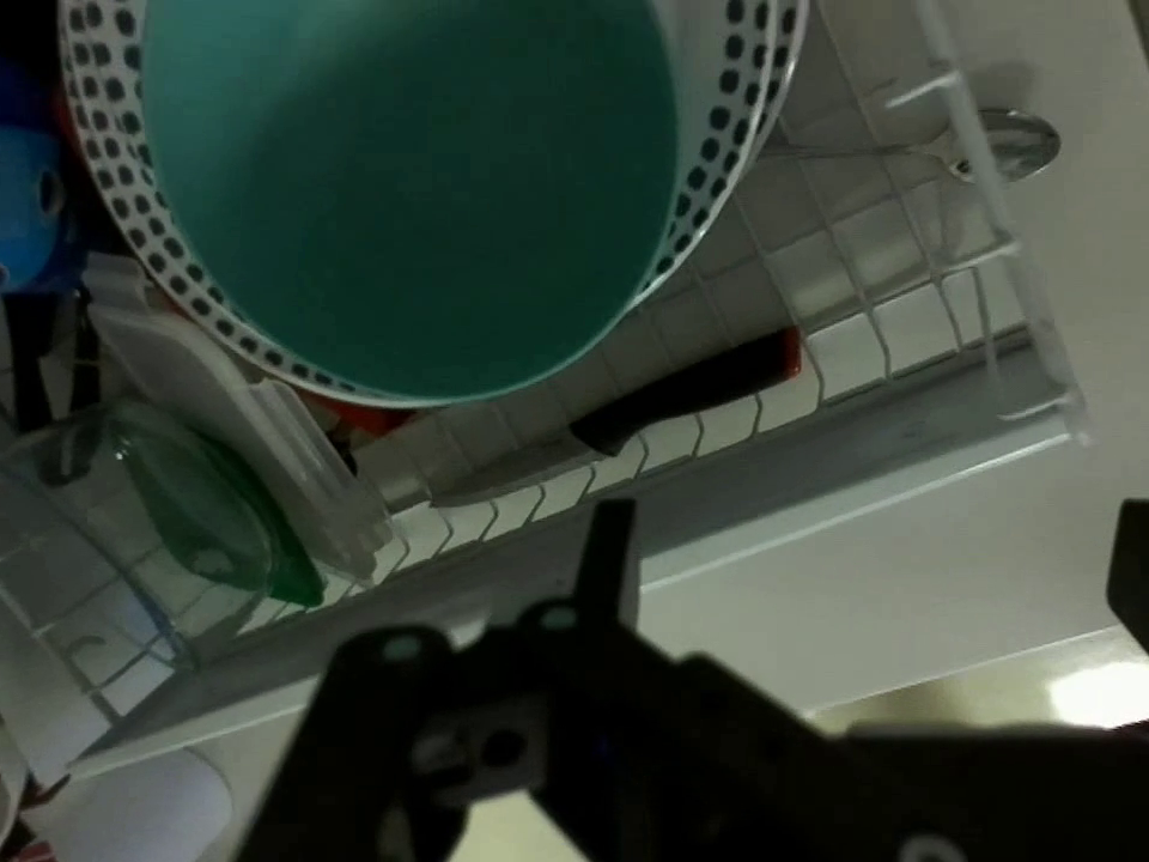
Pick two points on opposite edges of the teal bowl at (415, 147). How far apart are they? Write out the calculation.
Actual size: about 16.9 cm
Edge pixels: (168, 200), (673, 200)
Size in the image = 673 - 168 = 505 px
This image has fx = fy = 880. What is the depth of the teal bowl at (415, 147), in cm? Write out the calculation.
Depth = focal length * actual size / size in the image = 880 * 16.9 / 505 = 29.4 cm
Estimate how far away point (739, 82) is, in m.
0.313
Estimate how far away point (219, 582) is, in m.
0.532
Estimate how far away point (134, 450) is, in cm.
50.7
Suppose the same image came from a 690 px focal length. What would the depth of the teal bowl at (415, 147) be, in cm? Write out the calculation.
Depth = focal length * actual size / size in the image = 690 * 16.9 / 505 = 23.1 cm
